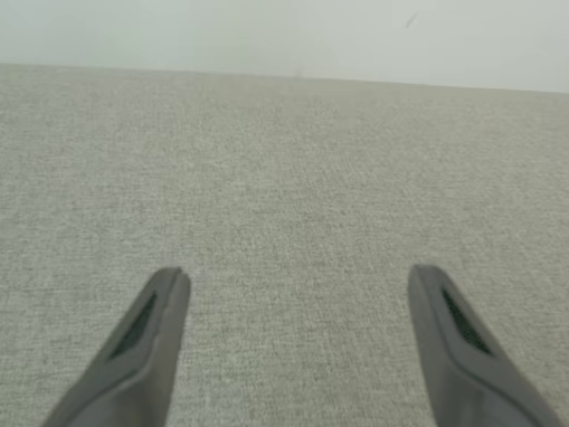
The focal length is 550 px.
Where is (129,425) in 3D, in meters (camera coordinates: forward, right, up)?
(0.077, -0.021, -0.029)

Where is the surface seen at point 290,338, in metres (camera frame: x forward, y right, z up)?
(0.205, 0.002, -0.046)

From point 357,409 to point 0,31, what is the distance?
0.58m

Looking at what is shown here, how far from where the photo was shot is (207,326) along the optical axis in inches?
8.09

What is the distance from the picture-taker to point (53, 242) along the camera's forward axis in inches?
9.18

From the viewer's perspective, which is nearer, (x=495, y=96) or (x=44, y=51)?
(x=495, y=96)

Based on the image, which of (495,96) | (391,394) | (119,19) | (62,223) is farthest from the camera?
(119,19)

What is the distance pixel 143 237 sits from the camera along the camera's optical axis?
0.24 m

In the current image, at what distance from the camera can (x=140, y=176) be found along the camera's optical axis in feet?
0.92

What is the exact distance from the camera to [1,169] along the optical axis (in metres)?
0.27

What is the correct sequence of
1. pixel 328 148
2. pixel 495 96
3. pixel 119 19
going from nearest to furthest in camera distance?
1. pixel 328 148
2. pixel 495 96
3. pixel 119 19

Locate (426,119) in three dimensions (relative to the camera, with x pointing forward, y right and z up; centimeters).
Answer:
(37.7, 9.7, 6.4)

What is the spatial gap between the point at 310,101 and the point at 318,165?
0.10 metres

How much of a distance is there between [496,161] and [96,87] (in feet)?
0.87

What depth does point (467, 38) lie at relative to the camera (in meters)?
0.67

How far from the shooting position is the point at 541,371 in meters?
0.21

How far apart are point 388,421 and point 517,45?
2.046ft

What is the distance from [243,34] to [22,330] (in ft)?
1.63

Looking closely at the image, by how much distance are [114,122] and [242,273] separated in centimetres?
14.9

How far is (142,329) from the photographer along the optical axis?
8.8cm

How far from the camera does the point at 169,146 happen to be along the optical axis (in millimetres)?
306

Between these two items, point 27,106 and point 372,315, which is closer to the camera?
point 372,315
